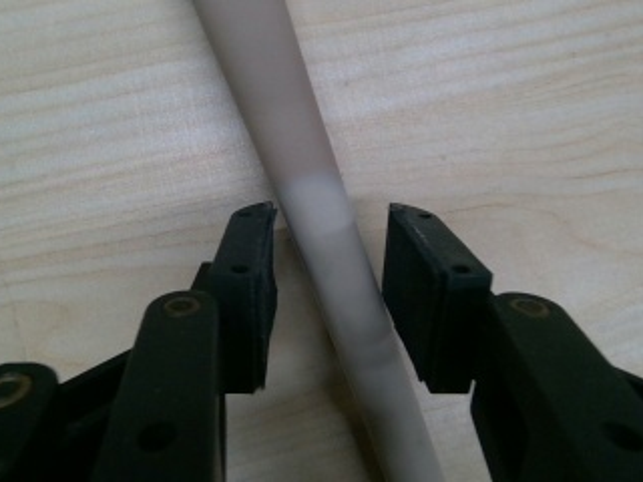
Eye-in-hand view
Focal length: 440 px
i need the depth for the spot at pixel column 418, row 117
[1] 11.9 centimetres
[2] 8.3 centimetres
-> 1
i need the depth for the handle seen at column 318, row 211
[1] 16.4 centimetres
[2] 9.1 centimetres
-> 2
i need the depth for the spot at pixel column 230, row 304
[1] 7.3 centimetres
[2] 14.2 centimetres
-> 1
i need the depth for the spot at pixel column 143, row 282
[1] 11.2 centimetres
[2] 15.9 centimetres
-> 1
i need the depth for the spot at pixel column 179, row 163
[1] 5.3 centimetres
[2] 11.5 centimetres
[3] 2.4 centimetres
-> 2
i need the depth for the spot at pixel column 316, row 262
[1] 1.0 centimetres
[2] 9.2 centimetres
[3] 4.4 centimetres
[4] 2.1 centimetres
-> 2
